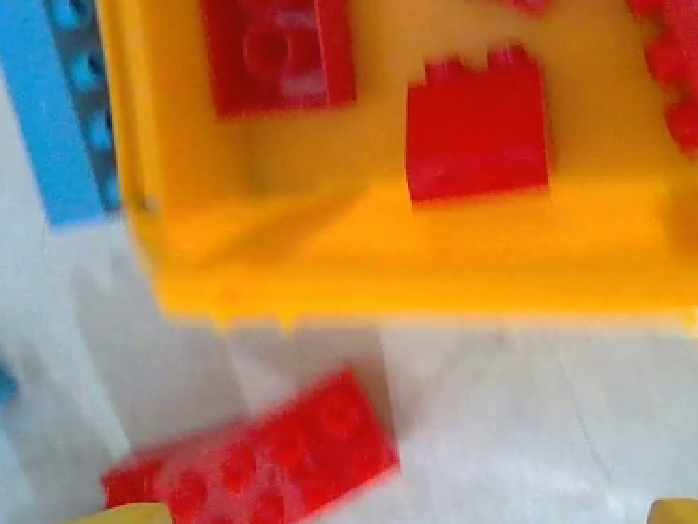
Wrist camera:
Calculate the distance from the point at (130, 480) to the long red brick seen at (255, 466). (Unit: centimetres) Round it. roughly 6 cm
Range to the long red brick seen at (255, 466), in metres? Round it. 0.20 m.
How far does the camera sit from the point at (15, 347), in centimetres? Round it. About 26 cm.
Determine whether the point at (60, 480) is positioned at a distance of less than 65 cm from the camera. Yes.
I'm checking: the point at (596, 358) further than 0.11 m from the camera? Yes.
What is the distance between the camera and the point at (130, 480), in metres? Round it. Close to 0.24 m.
